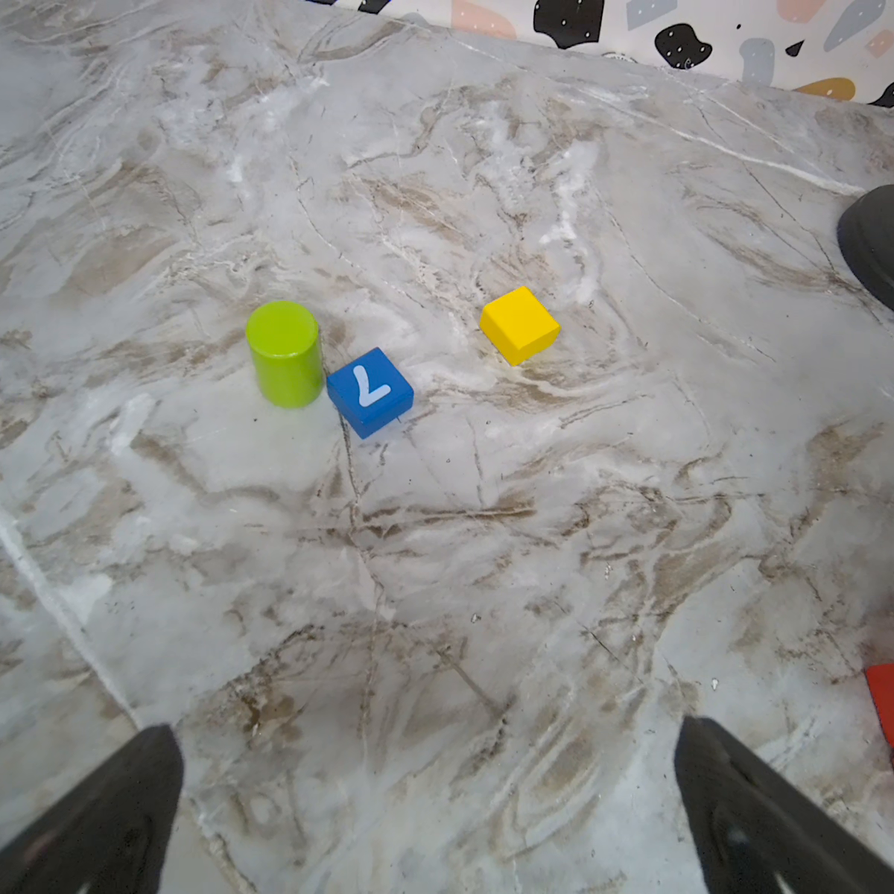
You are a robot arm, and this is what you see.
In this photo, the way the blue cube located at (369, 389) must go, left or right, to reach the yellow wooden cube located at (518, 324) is right.
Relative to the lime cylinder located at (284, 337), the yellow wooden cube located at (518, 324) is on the right in the image.
